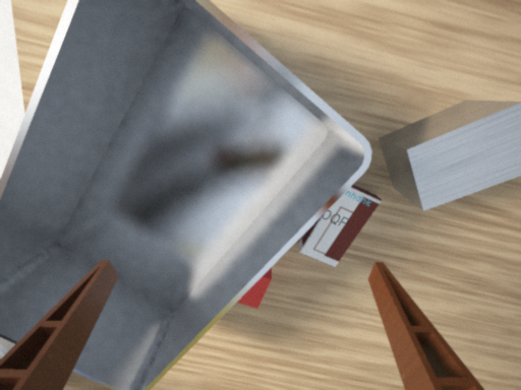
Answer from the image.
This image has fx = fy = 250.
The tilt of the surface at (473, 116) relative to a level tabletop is 89 degrees.
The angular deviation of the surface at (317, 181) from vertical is 0 degrees.
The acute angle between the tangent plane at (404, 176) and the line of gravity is 0 degrees.
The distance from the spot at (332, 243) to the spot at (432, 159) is 9.4cm.
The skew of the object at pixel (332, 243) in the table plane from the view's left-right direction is 66 degrees.
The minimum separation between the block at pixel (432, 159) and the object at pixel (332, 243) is 1.5cm.
